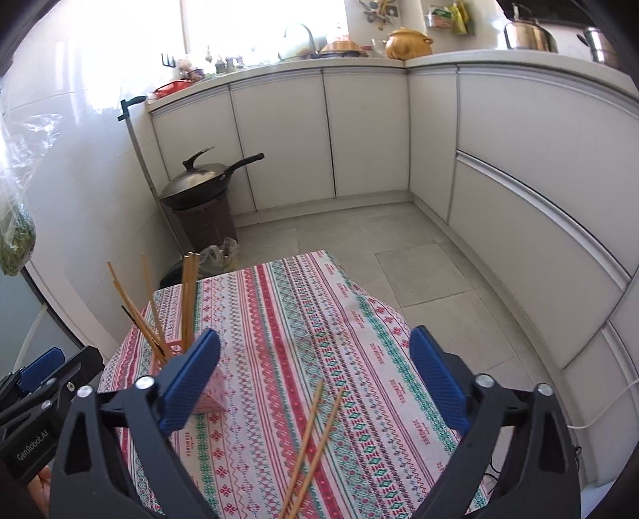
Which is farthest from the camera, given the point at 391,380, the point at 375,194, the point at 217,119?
the point at 375,194

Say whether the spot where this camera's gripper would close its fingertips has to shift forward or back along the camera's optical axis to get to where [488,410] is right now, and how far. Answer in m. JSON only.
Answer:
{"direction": "back", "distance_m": 0.078}

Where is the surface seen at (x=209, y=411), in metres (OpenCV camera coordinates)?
(-0.158, 0.221, 0.293)

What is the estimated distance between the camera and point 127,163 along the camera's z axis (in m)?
0.689

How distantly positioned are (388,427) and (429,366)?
0.245 metres

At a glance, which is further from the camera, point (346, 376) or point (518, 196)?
point (518, 196)

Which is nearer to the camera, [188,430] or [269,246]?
[188,430]

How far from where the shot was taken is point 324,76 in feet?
2.773

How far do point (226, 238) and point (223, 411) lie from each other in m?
0.793

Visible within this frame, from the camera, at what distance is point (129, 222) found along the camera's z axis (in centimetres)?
71.0

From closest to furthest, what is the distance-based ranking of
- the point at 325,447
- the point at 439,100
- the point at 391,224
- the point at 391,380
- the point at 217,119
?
1. the point at 325,447
2. the point at 391,380
3. the point at 439,100
4. the point at 217,119
5. the point at 391,224

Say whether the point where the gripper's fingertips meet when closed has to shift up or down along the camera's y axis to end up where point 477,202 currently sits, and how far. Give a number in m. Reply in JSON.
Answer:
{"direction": "up", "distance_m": 0.246}

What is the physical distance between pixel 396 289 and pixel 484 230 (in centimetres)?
38.0

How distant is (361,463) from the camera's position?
0.225m

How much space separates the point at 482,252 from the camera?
72.6 centimetres

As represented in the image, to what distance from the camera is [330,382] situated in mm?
326

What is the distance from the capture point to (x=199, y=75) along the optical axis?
1.131 metres

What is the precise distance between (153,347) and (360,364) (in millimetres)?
299

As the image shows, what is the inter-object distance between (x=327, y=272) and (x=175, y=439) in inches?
16.85

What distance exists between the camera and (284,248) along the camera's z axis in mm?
1095

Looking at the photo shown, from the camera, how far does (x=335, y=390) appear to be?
0.314m

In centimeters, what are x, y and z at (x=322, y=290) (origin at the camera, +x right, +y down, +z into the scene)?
(1.4, 5.0, 47.0)

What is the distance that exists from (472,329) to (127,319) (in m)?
1.114

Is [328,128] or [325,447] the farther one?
[328,128]

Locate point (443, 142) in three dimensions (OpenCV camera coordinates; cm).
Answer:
(50.8, -47.9, 78.9)

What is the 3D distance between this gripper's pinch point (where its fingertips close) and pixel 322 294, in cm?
33.2

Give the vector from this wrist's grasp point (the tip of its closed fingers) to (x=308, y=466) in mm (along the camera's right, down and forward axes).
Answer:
(-10, 216, 98)
